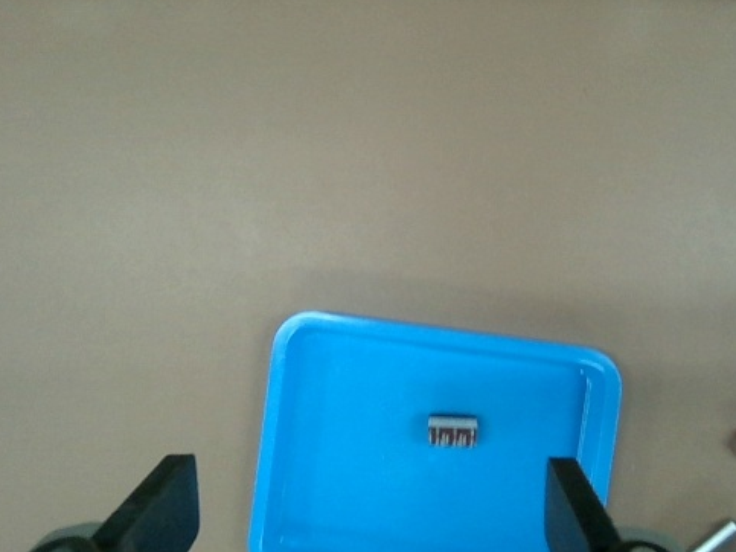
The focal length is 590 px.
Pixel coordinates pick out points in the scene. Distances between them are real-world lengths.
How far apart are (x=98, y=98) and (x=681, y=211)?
60.1cm

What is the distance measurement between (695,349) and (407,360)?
0.937 feet

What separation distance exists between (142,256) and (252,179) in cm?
13.8

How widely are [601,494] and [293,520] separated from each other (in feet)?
0.995

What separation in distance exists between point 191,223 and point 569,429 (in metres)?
0.432

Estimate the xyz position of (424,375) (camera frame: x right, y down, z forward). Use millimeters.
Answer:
(57, 99, 588)

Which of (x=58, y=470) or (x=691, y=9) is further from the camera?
(x=58, y=470)

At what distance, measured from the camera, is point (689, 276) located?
22.13 inches

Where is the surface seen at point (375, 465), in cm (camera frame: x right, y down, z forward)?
(0.8, 19.0, 59.4)

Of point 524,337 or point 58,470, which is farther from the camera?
point 58,470

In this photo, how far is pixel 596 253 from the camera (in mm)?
571

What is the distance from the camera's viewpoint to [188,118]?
611mm

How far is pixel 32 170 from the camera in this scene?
0.628 meters

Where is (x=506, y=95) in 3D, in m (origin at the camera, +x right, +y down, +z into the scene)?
(0.138, -0.180, 0.578)

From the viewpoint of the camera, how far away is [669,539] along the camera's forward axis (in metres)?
0.567

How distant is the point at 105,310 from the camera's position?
62.1cm

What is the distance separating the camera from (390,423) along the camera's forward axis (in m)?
0.592

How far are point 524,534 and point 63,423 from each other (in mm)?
483

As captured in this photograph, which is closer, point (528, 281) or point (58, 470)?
point (528, 281)

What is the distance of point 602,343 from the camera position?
0.572m

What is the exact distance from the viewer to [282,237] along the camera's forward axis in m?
0.602
